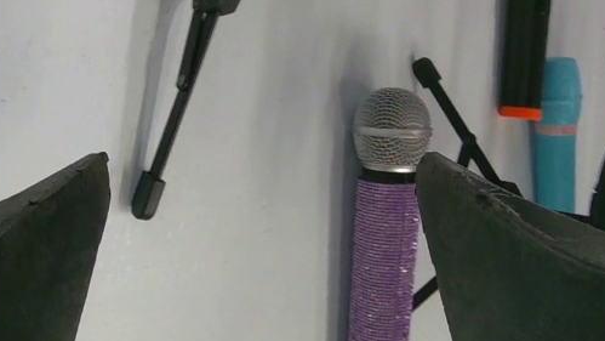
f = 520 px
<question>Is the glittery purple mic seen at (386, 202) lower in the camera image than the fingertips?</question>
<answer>Yes.</answer>
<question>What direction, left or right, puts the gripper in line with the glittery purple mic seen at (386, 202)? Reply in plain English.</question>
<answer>Right.</answer>
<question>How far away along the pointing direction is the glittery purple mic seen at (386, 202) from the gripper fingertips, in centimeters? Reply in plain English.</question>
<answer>That'd be 7.6 cm.</answer>
